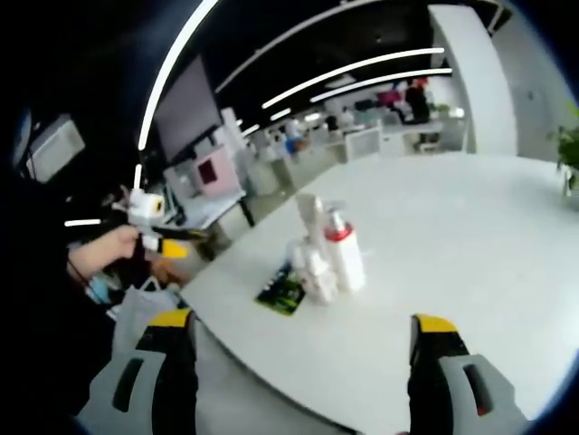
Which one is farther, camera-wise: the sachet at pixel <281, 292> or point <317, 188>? Point <317, 188>.
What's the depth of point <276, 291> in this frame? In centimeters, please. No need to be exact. Approx. 40 centimetres.
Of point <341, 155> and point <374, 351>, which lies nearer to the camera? Point <374, 351>.
